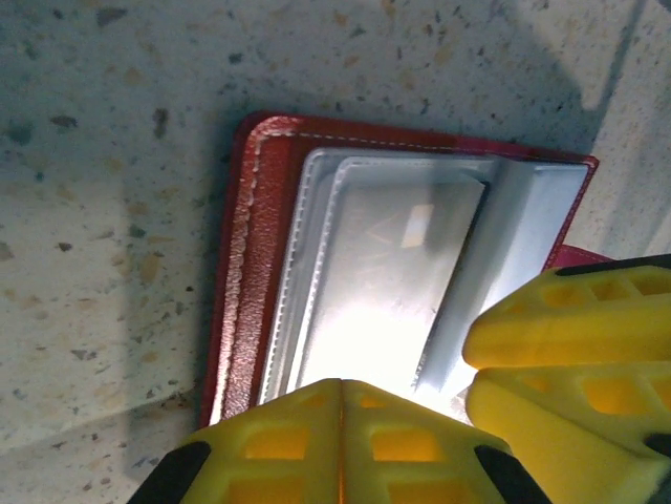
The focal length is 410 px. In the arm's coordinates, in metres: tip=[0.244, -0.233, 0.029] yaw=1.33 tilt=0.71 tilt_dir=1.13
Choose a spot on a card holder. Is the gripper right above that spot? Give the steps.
Card holder: pixel (246, 273)
Where the gripper would land: (312, 371)
Gap right in the picture ≈ -0.011 m
Gap up in the picture ≈ 0.034 m
Picture right, in the arm's axes = (cos(yaw), sin(yaw)) = (cos(1.33), sin(1.33)) = (0.238, 0.971)
Picture up, in the arm's axes = (-sin(yaw), cos(yaw)) = (-0.971, 0.238)
Move = gap right × picture right + gap up × picture up = -0.011 × (0.238, 0.971) + 0.034 × (-0.971, 0.238) = (-0.036, -0.003) m
New position = tip + move = (0.244, -0.233) + (-0.036, -0.003) = (0.208, -0.236) m
Distance to move = √((-0.036)² + (-0.003)²) = 0.036 m
Lined up (within 0.02 m)? 0.036 ≥ 0.02, so no
